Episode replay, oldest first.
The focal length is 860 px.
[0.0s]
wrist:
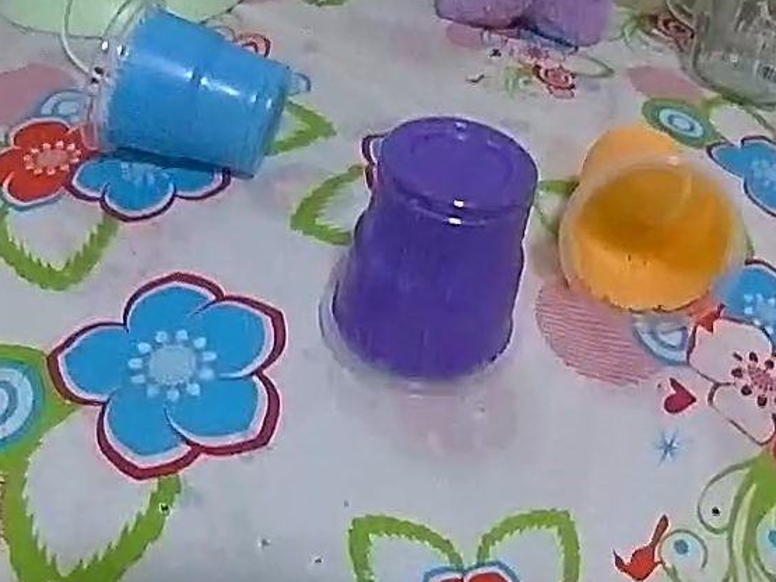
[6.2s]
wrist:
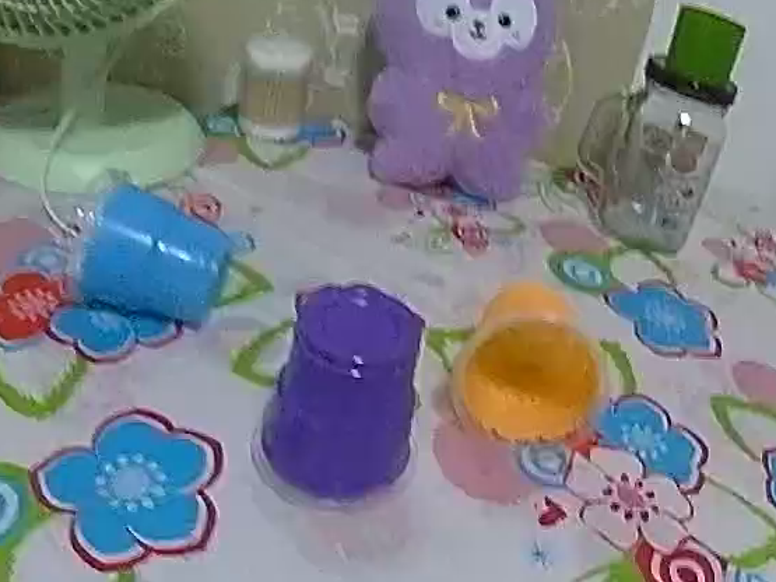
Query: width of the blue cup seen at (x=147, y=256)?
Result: 8 cm
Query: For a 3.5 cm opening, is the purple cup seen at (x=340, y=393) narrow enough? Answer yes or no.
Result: no
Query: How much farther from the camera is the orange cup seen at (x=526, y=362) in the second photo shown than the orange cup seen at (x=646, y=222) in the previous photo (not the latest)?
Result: 9 cm
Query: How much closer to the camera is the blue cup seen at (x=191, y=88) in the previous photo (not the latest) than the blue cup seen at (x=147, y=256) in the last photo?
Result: 8 cm
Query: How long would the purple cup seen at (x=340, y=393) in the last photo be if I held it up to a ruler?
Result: 10 cm
